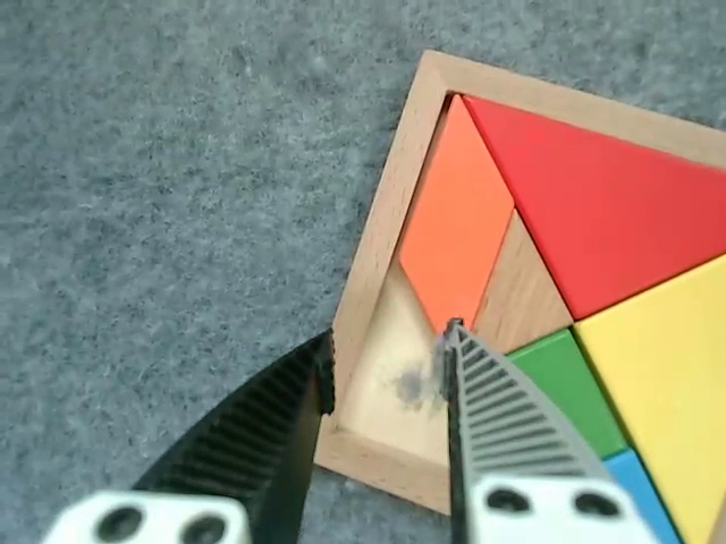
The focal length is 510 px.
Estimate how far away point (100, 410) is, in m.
0.160
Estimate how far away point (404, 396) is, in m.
0.144
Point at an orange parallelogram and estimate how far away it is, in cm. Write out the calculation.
Position in the image: (454, 221)
Edge pixels: (414, 201), (503, 235)
Span in the image = √((503 − 414)² + (235 − 201)²) = 95 px
Physical span ≈ 2.6 cm
Depth = focal length × physical span / span in the image = 510 × 2.6 / 95 = 14.0 cm
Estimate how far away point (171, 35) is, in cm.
15.9
